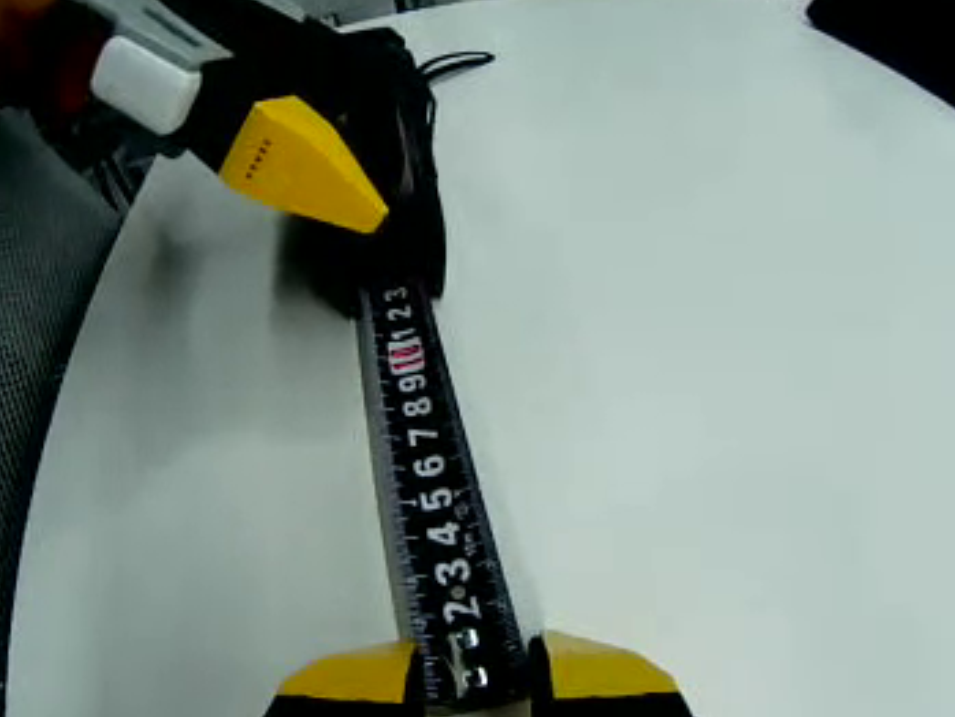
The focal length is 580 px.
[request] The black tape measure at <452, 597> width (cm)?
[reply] 2.5
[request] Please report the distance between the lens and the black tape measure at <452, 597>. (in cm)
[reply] 12.0
